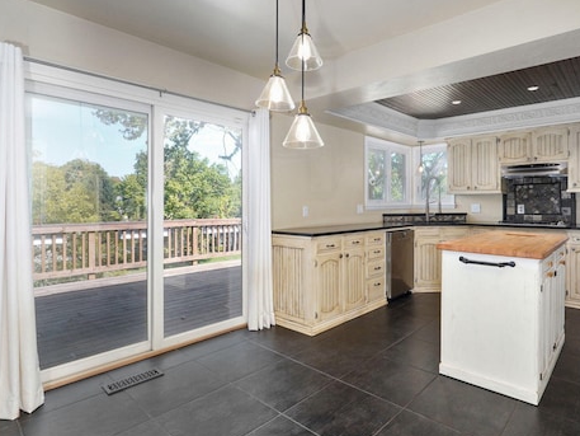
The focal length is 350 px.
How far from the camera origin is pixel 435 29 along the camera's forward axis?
8.01 feet

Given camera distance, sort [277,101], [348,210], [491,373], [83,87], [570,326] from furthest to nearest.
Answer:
[348,210] → [570,326] → [83,87] → [491,373] → [277,101]

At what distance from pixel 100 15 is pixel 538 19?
9.51 ft

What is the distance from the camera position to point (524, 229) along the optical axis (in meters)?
4.03

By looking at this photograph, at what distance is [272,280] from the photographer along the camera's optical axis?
366cm

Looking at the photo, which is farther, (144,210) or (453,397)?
(144,210)

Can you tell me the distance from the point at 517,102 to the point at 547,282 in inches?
117

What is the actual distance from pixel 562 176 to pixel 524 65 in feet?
8.40

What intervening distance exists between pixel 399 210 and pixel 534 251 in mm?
3630

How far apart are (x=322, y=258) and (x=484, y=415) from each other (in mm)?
1831

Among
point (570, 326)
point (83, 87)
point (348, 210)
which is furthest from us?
point (348, 210)

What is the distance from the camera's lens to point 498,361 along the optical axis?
2.18 meters

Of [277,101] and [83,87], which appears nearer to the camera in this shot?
[277,101]

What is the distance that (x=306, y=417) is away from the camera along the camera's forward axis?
207 cm

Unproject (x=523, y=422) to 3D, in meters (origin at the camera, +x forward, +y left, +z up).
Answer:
(1.86, -1.31, -1.14)

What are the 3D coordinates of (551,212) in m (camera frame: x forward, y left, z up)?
(4.30, -3.51, 0.07)

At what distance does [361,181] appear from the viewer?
493 centimetres

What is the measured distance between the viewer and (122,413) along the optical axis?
2.26 metres

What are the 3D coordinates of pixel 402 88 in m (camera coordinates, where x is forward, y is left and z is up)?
(2.97, -1.01, 1.16)

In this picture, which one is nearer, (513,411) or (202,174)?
(513,411)

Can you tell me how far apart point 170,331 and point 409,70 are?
2.97m

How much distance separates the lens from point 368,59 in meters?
2.89

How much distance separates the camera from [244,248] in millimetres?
3631
